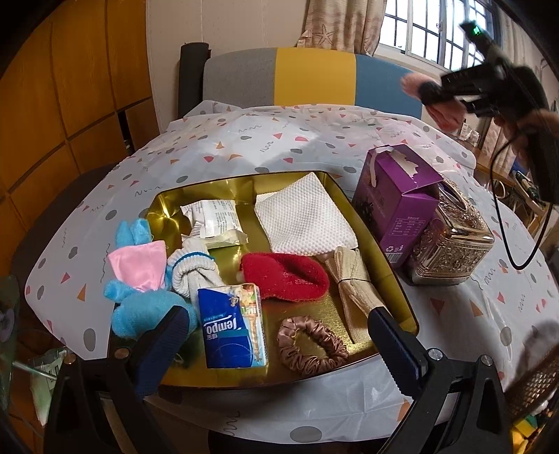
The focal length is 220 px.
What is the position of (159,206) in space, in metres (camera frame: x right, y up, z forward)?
(-0.189, 0.061, 0.304)

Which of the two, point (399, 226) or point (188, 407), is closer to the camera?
point (188, 407)

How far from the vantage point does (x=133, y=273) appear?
0.176 m

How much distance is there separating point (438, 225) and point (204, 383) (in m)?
0.298

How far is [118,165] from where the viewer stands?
0.549 meters

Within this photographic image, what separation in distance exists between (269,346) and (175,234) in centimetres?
22.1

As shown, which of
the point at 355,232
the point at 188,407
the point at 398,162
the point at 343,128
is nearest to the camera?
the point at 188,407

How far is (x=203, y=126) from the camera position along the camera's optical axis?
680 mm

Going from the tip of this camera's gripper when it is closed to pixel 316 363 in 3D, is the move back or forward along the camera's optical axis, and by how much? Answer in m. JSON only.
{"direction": "forward", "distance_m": 0.030}

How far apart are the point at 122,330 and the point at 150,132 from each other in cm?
150.9

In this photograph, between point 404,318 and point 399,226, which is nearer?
point 404,318

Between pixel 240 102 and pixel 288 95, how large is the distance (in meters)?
0.240

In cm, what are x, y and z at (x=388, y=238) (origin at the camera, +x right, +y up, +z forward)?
(12.6, 0.7, 22.0)

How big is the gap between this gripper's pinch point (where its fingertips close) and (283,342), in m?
0.079

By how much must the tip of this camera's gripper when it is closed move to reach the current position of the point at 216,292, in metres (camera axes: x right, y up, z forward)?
(-0.052, -0.007, 0.046)

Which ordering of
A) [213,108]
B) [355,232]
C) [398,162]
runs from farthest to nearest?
[213,108]
[355,232]
[398,162]

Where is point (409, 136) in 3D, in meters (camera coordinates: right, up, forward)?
(0.448, 0.366, 0.563)

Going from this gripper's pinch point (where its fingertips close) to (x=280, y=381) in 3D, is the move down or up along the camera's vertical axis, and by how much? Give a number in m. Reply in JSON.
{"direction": "down", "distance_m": 0.091}

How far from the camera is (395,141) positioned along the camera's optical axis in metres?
0.573

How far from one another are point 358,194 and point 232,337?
24.0 cm

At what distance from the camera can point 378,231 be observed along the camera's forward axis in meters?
0.227

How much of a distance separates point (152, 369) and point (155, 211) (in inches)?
11.35

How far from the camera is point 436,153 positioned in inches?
19.92

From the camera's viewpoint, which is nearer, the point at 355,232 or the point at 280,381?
the point at 280,381

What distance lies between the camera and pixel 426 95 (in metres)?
0.190

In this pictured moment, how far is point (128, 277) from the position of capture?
6.77 inches

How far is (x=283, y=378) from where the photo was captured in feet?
0.559
